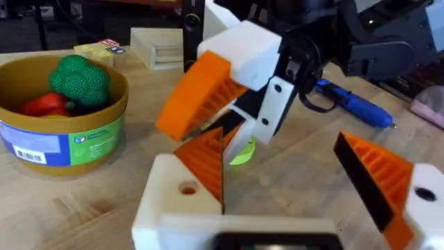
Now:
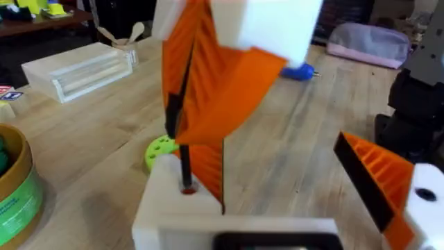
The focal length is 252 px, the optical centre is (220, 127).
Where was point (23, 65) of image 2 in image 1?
[132, 28]
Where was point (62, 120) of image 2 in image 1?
[147, 84]
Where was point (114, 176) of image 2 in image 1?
[176, 146]
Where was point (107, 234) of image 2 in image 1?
hidden
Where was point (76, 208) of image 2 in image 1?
[139, 160]
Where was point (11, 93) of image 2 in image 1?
[116, 48]
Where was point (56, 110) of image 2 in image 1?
[144, 74]
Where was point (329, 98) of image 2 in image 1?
[399, 154]
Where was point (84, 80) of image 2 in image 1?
[174, 57]
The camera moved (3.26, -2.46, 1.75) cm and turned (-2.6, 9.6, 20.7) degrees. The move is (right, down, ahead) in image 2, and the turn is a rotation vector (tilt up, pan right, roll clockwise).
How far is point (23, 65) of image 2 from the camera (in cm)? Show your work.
In image 1: (132, 28)
Lens distortion: small
Corrected for the turn = (132, 28) rotated by (2.6, -9.6, -20.7) degrees = (44, 55)
Parallax in x = 44 - 23 = 21 px
Pixels from centre = 44 - 220 = -176 px
Depth = (focal length * move right - pixels from centre * move ahead) / parallax = (252 * 3.26 - (-176) * 1.75) / 21 = (821.52 - (-308)) / 21 = 1129.52 / 21 = 53.8 cm
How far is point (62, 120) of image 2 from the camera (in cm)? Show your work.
In image 1: (147, 84)
Lens distortion: small
Corrected for the turn = (147, 84) rotated by (2.6, -9.6, -20.7) degrees = (85, 108)
Parallax in x = 85 - 62 = 23 px
Pixels from centre = 85 - 220 = -135 px
Depth = (focal length * move right - pixels from centre * move ahead) / parallax = (252 * 3.26 - (-135) * 1.75) / 23 = (821.52 - (-236.25)) / 23 = 1057.77 / 23 = 46.0 cm
